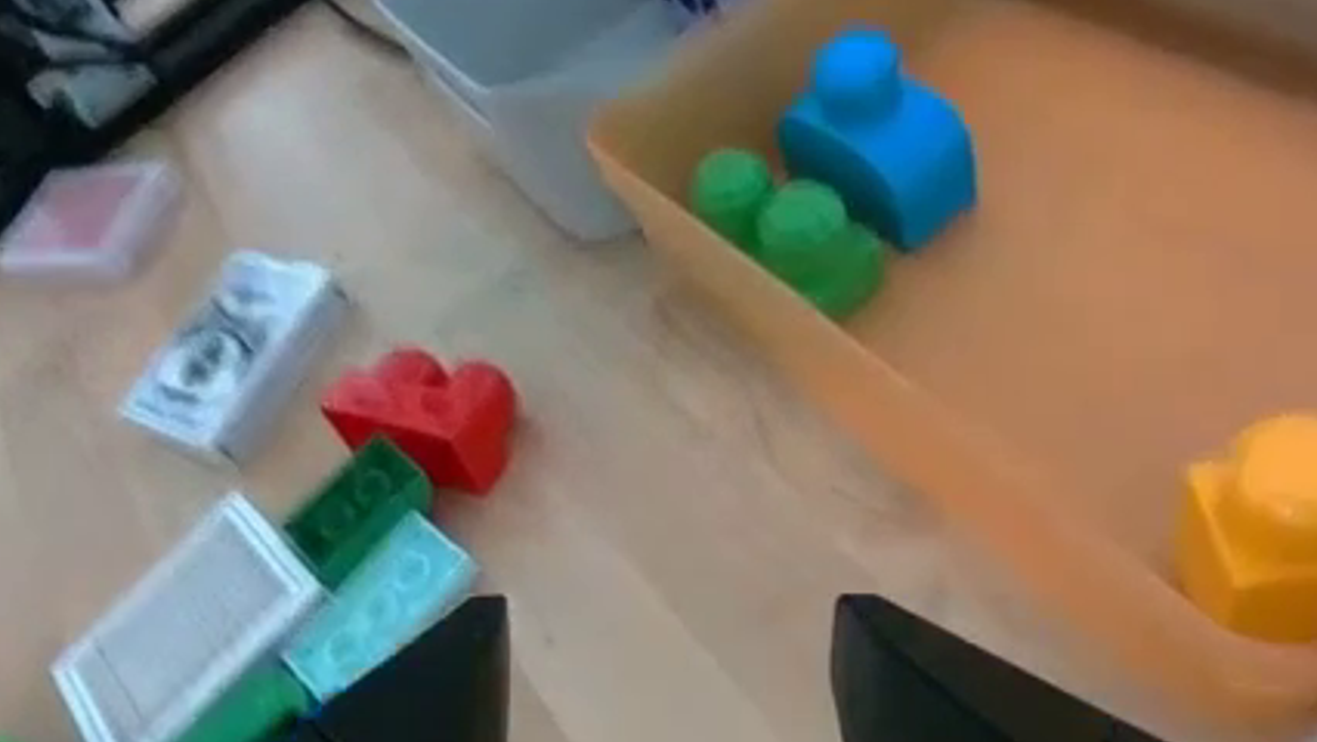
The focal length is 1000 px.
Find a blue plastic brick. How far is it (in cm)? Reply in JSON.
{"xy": [879, 131], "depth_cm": 30.8}
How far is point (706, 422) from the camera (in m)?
0.324
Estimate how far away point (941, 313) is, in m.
0.310
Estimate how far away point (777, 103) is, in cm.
35.3
